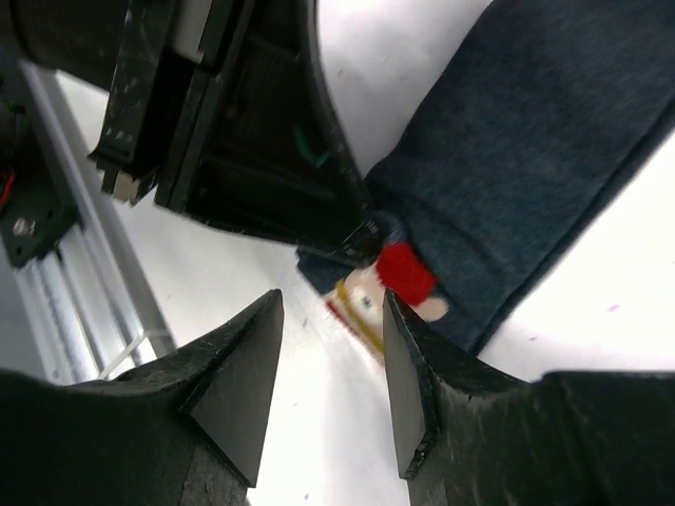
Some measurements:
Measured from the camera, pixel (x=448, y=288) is 16.7 cm away.
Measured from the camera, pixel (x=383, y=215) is 17.4 cm away.
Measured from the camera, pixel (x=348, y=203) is 15.4 cm away.
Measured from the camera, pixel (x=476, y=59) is 17.6 cm away.
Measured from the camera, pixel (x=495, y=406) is 4.2 cm away.
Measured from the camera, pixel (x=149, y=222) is 25.3 cm away.
